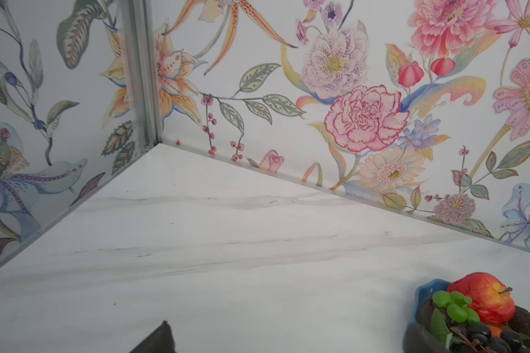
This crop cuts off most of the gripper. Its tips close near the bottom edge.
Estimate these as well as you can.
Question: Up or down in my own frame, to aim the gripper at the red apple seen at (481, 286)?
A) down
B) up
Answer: A)

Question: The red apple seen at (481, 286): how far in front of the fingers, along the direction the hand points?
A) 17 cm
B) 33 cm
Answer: A)

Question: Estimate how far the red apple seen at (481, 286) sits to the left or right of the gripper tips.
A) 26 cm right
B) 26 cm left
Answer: A)

